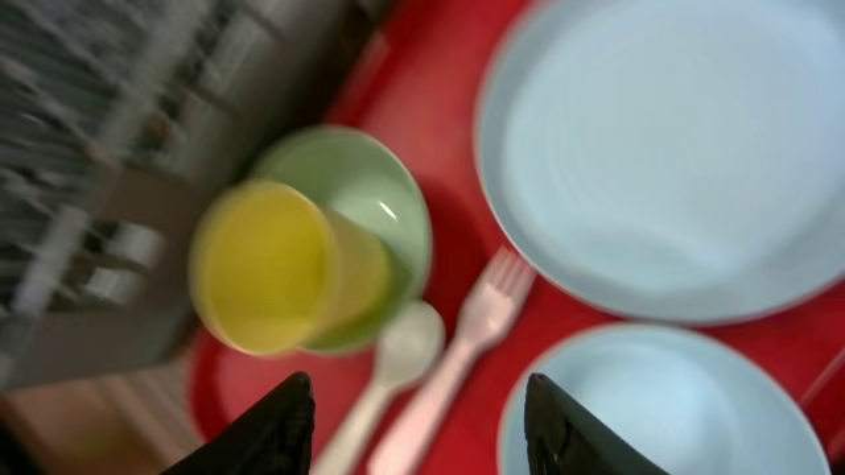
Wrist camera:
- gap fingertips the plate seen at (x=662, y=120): 0.200 meters.
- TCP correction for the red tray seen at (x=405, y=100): Left: 0.009 meters; up: 0.037 meters.
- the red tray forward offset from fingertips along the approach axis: 0.208 meters.
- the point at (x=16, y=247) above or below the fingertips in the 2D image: Above.
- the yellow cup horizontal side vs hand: Left.
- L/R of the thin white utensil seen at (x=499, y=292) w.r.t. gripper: Right.
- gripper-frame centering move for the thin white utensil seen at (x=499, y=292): Right: 0.044 meters; down: 0.054 meters.
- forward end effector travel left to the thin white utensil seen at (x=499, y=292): 0.129 meters.
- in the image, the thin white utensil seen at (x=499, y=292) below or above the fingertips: Above.
